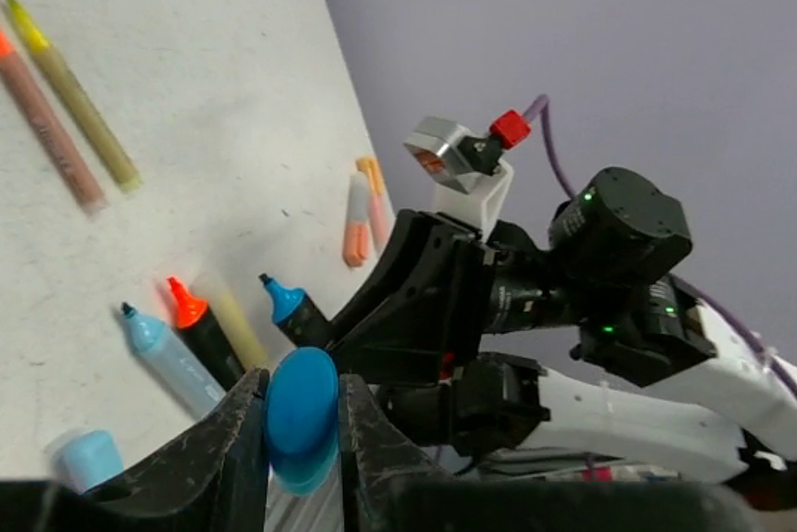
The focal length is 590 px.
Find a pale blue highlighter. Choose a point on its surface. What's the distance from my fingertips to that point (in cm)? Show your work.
Where the fingertips would meet: pixel (305, 385), depth ~ 14.9 cm
Pale blue highlighter: pixel (154, 343), depth ~ 31.3 cm
Ahead = object depth - fingertip depth = 31.3 - 14.9 = 16.4 cm
Right of the fingertips ~ -8.7 cm
Down from the fingertips ~ -0.4 cm
Distance = sqrt(ahead**2 + right**2 + down**2) = sqrt(16.4**2 + (-8.7)**2 + (-0.4)**2) = 18.6 cm
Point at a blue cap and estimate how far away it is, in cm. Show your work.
Position in the image: (303, 388)
Opposite edges: (301, 349), (301, 495)
Size in pixels = 495 - 349 = 146 px
Real size ~ 3.3 cm
Depth = focal length * real size / size in pixels = 590 * 3.3 / 146 = 13.3 cm
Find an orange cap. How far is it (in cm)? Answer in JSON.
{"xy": [191, 307], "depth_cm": 34.5}
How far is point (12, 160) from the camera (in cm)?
27.0
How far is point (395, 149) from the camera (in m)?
0.769
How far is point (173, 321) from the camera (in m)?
0.348
